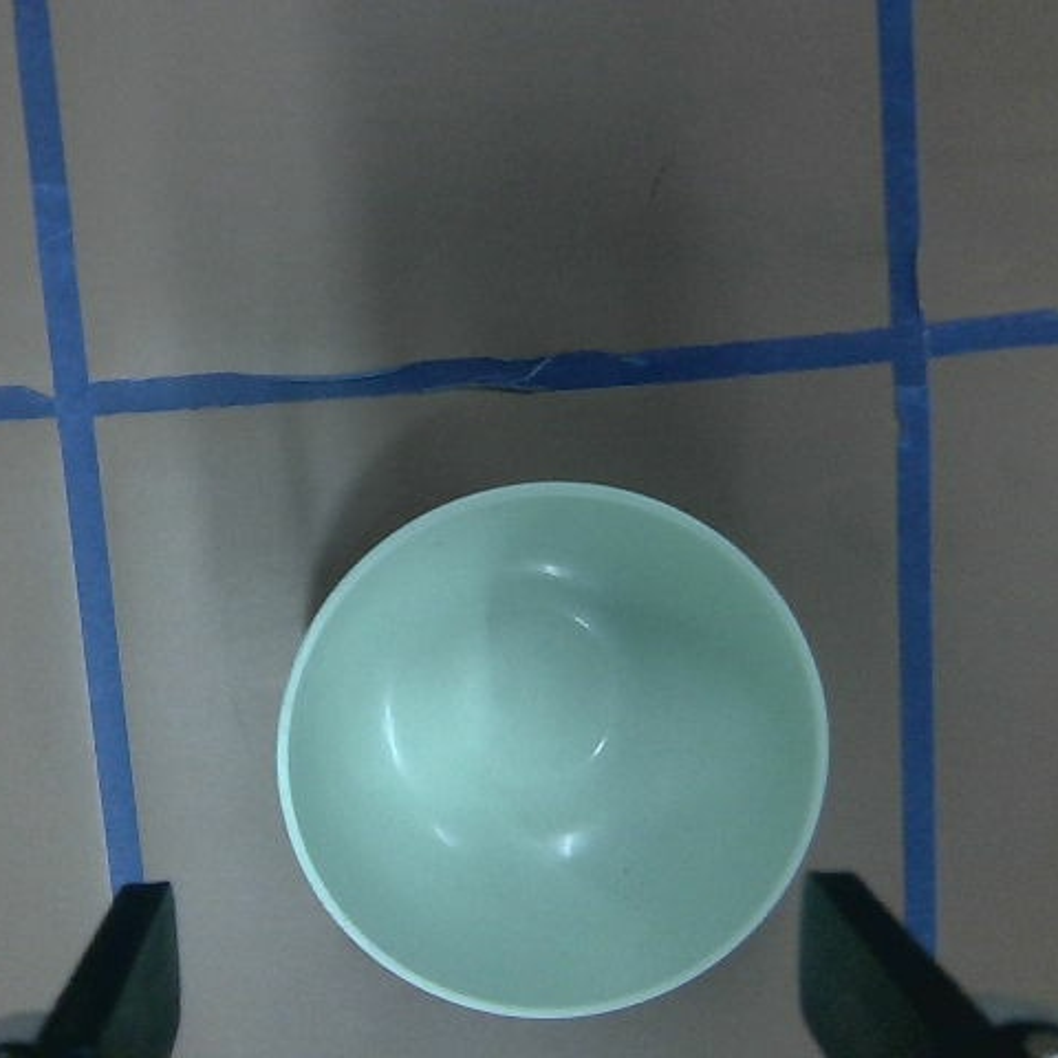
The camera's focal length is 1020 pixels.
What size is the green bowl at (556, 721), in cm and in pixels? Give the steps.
Actual size ≈ 13.4 cm
Edges: (278, 750), (825, 750)
Size in pixels = 825 − 278 = 547 px
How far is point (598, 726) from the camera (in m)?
0.301
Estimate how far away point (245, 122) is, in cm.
28.2
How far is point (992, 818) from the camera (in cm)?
31.2
